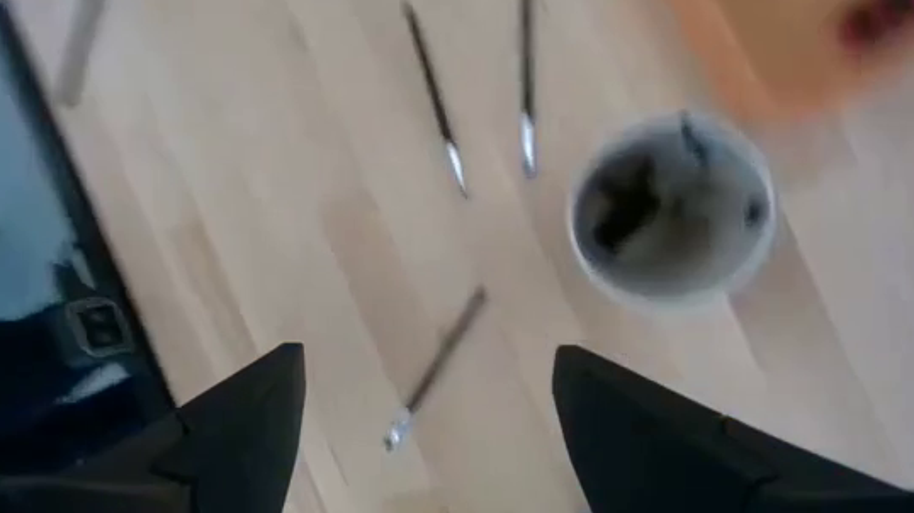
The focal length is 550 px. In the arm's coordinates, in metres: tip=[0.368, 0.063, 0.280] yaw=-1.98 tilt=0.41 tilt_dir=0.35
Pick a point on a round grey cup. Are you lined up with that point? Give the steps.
Round grey cup: at (670, 204)
Going straight down, the gripper lands at: (517, 275)
Gap right in the image ≈ 0.082 m
Gap up in the image ≈ 0.044 m
Image right, in the arm's axes = (cos(yaw), sin(yaw)) = (cos(-1.98), sin(-1.98)) = (-0.398, -0.917)
Image up, in the arm's axes = (-sin(yaw), cos(yaw)) = (0.917, -0.398)
Move = gap right × image right + gap up × image up = 0.082 × (-0.398, -0.917) + 0.044 × (0.917, -0.398) = (0.008, -0.093) m
Goal = tip + move = (0.368, 0.063) + (0.008, -0.093) = (0.376, -0.030) m
Distance to move = √(0.008² + (-0.093)²) = 0.093 m
Lined up (within 0.02 m)? 0.093 ≥ 0.02, so no
